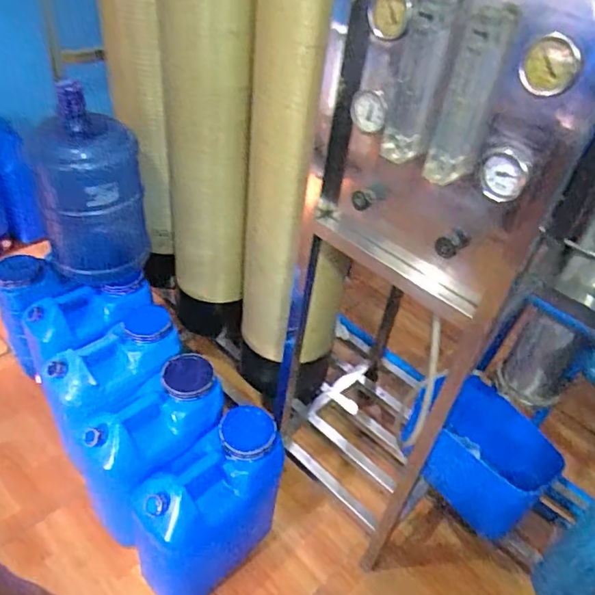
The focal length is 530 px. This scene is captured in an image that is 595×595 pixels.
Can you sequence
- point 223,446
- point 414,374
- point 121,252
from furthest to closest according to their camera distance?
point 414,374, point 121,252, point 223,446

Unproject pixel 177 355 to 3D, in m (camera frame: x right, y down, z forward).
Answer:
(-0.279, 0.136, 1.240)

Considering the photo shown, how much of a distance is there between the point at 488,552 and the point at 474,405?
44.7cm

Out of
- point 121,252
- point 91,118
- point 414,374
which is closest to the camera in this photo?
point 91,118

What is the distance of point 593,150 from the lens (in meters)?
0.76

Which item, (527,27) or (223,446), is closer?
(527,27)

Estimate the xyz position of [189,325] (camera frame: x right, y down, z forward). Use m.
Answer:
(-0.333, 0.087, 1.639)

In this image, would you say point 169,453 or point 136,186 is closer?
point 169,453

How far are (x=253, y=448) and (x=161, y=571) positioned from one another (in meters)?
0.39

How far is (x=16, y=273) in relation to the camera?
4.670 ft

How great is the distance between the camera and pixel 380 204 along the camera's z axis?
0.87 metres

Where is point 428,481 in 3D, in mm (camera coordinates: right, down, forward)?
(306, 431, 1248)

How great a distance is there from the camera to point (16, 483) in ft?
4.55

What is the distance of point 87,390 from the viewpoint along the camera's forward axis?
117.9 cm

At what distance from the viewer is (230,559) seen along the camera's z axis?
3.881ft

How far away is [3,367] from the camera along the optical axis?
1630mm

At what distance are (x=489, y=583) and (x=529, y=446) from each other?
1.271 ft

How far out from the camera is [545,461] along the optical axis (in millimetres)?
1195

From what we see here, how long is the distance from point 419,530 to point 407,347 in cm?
76.2

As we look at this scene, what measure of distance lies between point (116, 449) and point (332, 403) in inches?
24.48

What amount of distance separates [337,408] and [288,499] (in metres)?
0.27

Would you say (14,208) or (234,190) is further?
(14,208)

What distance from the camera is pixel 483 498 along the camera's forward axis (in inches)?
48.50
